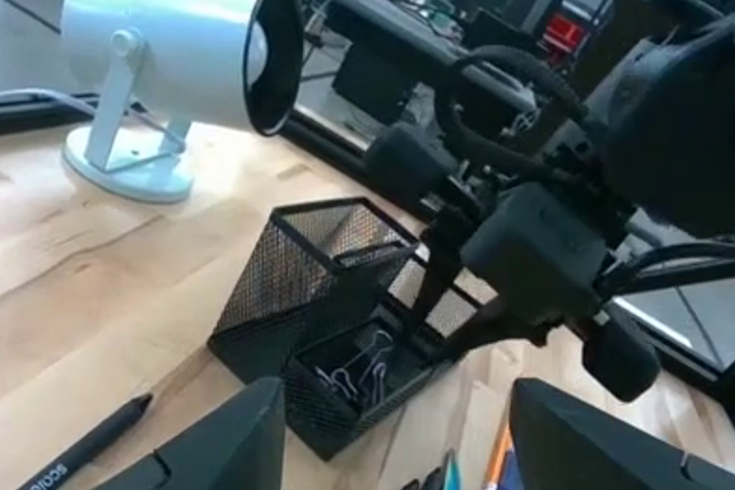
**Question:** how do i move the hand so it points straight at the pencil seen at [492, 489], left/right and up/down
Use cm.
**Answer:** The planar move that aligns the end effector with the pencil seen at [492, 489] is 8.0 cm right and 18.5 cm down.

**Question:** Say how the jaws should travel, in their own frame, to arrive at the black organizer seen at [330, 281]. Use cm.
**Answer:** The hand-frame displacement from the fingertips to the black organizer seen at [330, 281] is 2.0 cm left, 5.1 cm down and 22.4 cm forward.

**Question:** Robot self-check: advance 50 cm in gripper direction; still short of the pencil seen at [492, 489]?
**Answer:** nope

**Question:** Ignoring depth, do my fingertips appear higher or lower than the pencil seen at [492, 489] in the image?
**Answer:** The fingertips are higher in the image.

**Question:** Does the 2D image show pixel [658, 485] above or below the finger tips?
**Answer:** In the 2D image, pixel [658, 485] is below the finger tips.

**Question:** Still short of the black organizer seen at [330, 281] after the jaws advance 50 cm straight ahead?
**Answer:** nope

